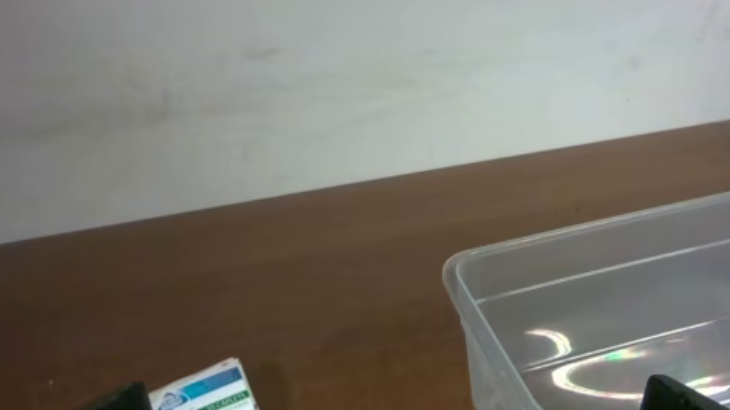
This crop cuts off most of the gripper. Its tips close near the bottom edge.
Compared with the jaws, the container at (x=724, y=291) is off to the right.
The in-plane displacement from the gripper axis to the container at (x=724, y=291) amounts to 22cm to the right and 11cm down.
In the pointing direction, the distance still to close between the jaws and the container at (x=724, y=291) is 21cm.
